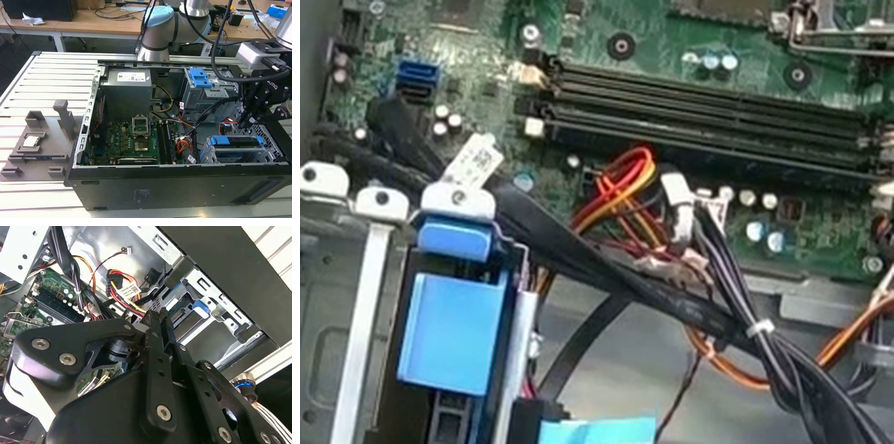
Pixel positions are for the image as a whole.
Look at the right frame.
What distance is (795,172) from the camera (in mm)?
312

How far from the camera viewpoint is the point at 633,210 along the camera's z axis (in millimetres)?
266

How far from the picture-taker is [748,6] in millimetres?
339

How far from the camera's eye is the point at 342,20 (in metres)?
0.32

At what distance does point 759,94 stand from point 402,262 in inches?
7.95

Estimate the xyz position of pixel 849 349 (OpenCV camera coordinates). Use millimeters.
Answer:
(99, 51, 314)

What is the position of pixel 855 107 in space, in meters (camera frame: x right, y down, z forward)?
(0.107, -0.047, 0.341)

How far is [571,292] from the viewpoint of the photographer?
0.33 m

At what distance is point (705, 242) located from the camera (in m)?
0.28

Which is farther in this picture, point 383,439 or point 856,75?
point 856,75

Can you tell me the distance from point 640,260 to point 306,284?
0.494 feet

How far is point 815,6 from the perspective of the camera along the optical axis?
336 millimetres

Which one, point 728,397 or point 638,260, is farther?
point 728,397

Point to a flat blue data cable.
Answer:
(595,435)

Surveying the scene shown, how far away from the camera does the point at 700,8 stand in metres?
0.34

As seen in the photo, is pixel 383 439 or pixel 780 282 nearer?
pixel 383 439

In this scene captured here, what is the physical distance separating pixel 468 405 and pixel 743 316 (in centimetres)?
12.1

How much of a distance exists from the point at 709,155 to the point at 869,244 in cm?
8.6
